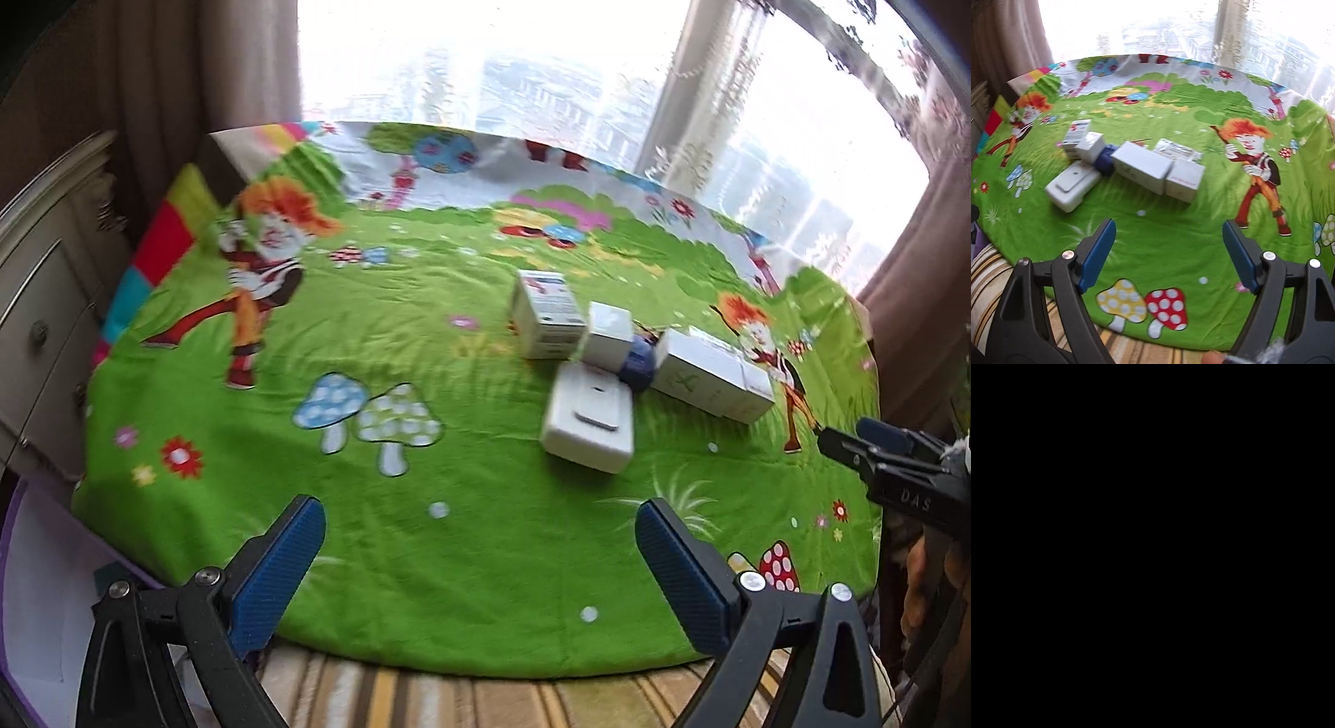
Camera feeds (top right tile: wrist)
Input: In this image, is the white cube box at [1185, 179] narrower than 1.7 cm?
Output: No
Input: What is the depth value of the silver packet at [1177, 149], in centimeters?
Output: Roughly 26.4 cm
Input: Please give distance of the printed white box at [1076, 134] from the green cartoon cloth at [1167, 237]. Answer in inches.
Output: Roughly 8.9 in
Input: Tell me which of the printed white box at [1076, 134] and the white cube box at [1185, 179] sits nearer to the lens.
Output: The white cube box
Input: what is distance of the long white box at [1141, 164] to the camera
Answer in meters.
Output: Roughly 0.225 m
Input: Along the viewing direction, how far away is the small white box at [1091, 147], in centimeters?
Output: Roughly 23.8 cm
